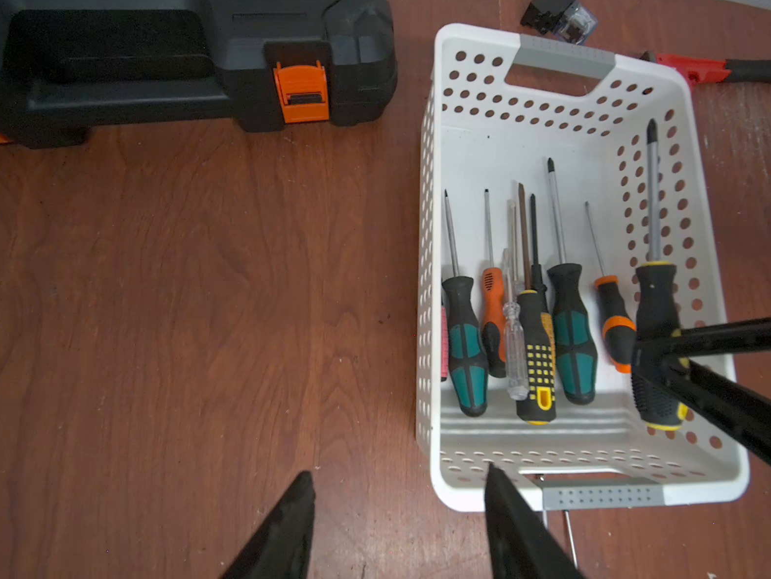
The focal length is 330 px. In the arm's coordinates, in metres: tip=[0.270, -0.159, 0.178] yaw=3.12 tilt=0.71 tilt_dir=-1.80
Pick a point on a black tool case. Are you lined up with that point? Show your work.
Black tool case: at (169, 67)
Spot straight below the gripper: (362, 416)
Gap right in the image ≈ -0.147 m
Gap up in the image ≈ 0.234 m
Image right, in the arm's axes = (cos(yaw), sin(yaw)) = (cos(3.12), sin(3.12)) = (-1.000, 0.022)
Image up, in the arm's axes = (-sin(yaw), cos(yaw)) = (-0.022, -1.000)
Move = gap right × image right + gap up × image up = -0.147 × (-1.000, 0.022) + 0.234 × (-0.022, -1.000) = (0.142, -0.237) m
Goal = tip + move = (0.270, -0.159) + (0.142, -0.237) = (0.412, -0.396) m
Length of the move = √(0.142² + (-0.237)²) = 0.276 m
Lined up (within 0.02 m)? 0.276 ≥ 0.02, so no
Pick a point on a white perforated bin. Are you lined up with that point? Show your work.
White perforated bin: at (448, 41)
Spot straight below the gripper: (362, 416)
Gap right in the image ≈ 0.051 m
Gap up in the image ≈ 0.245 m
Image right, in the arm's axes = (cos(yaw), sin(yaw)) = (cos(3.12), sin(3.12)) = (-1.000, 0.022)
Image up, in the arm's axes = (-sin(yaw), cos(yaw)) = (-0.022, -1.000)
Move = gap right × image right + gap up × image up = 0.051 × (-1.000, 0.022) + 0.245 × (-0.022, -1.000) = (-0.056, -0.244) m
Goal = tip + move = (0.270, -0.159) + (-0.056, -0.244) = (0.214, -0.403) m
Length of the move = √((-0.056)² + (-0.244)²) = 0.250 m
Lined up (within 0.02 m)? 0.250 ≥ 0.02, so no
